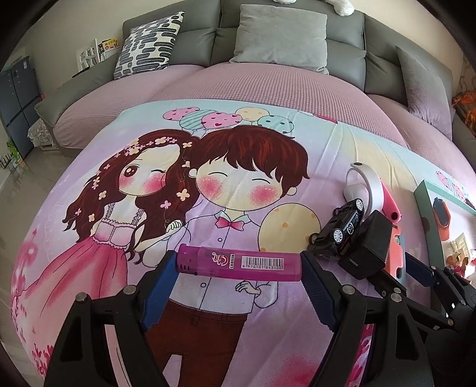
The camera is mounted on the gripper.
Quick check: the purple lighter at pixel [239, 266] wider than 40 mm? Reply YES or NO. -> NO
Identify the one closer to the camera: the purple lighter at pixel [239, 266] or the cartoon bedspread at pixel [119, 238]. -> purple lighter
